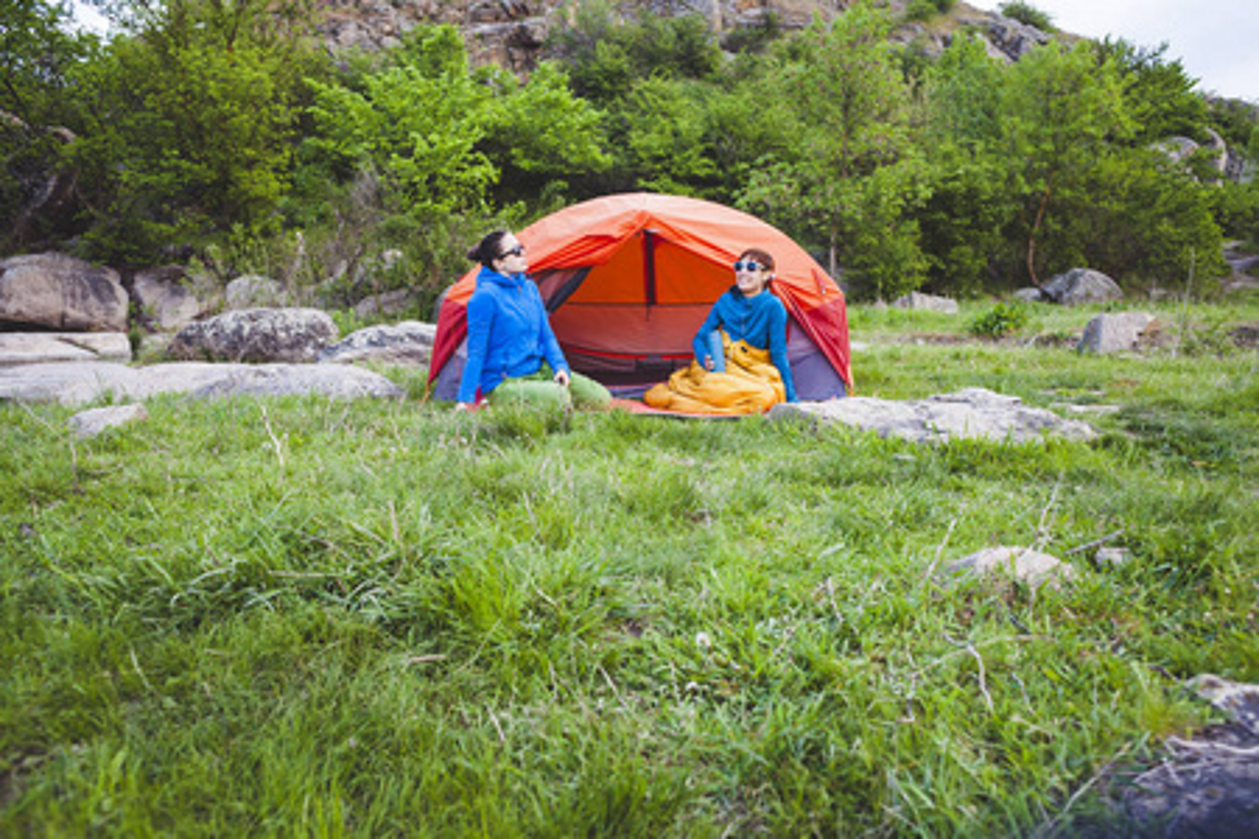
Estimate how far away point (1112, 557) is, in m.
2.042
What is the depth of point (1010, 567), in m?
1.935
